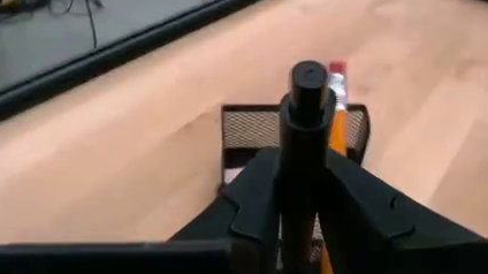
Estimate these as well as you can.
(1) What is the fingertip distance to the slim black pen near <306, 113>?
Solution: around 3.7 cm
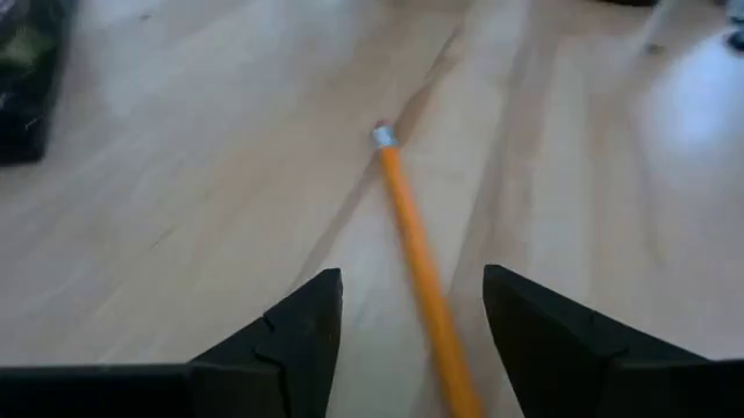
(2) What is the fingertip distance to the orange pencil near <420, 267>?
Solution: around 2.0 cm
